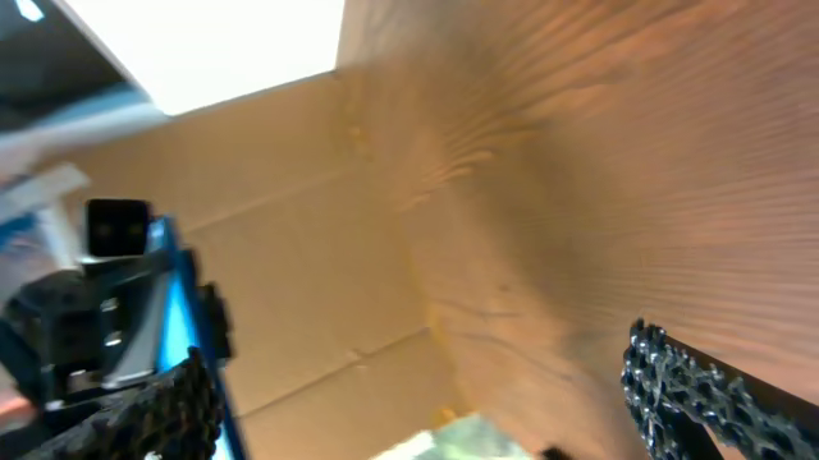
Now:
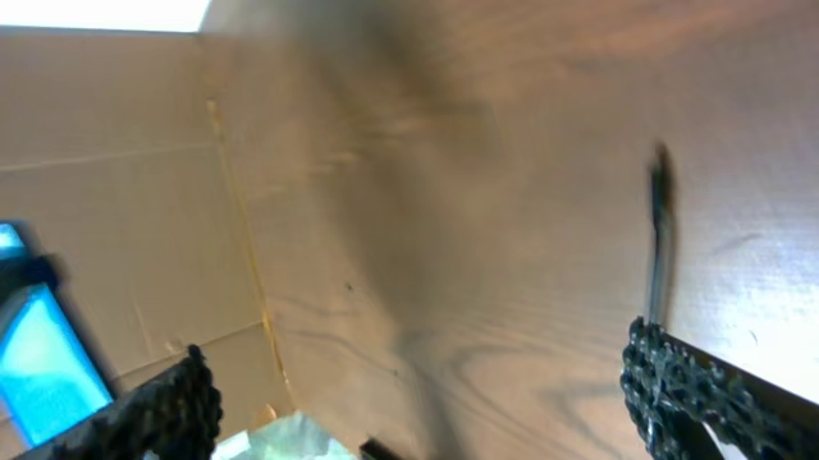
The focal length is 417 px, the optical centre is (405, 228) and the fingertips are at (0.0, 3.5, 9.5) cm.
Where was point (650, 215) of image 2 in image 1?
out of view
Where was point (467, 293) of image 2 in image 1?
[637, 288]
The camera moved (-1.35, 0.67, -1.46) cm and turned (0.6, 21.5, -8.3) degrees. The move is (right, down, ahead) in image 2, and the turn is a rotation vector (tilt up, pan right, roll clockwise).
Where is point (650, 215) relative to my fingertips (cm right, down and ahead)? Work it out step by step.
Match in image 1: out of view, so can't triangulate
Estimated depth ≈ 21.8 cm
Right of the camera ≈ 13.0 cm
Down from the camera ≈ -0.7 cm
Offset = (right, down, depth) − fingertips = (13.0, -0.7, 21.8) − (0.0, 3.5, 9.5) = (13.0, -4.2, 12.3) cm
Is that point where the fingertips would close? no
